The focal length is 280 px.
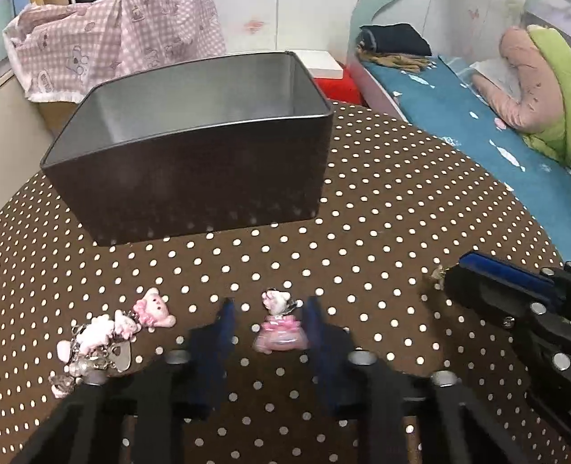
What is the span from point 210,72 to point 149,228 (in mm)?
111

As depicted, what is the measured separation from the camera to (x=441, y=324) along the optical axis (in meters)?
0.124

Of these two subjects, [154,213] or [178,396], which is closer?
[178,396]

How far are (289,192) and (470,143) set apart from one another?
88.9 centimetres

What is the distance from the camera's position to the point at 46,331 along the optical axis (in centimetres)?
10.9

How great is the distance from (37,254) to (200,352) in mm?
162

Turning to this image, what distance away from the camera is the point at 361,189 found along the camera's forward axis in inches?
6.98

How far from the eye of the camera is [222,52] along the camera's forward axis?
1.014 meters

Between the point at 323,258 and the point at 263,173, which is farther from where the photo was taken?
the point at 323,258

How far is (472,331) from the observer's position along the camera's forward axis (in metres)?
0.121

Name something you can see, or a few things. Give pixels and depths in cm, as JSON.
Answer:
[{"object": "brown polka-dot table", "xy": [406, 213], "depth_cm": 16.7}, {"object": "pink kitten charm", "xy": [280, 328], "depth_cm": 11.9}]

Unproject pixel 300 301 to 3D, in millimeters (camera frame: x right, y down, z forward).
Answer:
(8, 33, 132)

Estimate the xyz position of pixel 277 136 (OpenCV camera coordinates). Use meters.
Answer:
(-0.003, -0.040, 0.111)

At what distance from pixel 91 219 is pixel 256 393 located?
0.404 feet

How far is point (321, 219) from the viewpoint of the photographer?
0.162 m

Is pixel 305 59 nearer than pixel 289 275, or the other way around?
pixel 289 275

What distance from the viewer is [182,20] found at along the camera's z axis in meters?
0.714

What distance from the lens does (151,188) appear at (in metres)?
0.119
